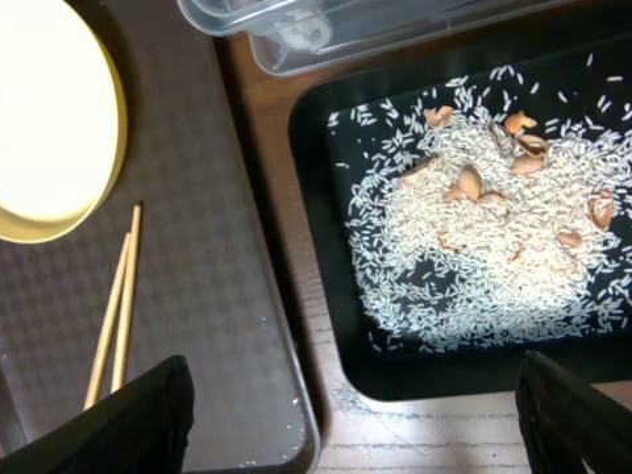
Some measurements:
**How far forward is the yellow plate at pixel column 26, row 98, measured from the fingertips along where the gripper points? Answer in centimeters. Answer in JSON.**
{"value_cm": 26.3}

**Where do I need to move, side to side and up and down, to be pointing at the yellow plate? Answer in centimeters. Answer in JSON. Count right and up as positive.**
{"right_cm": -24.5, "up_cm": 3.2}

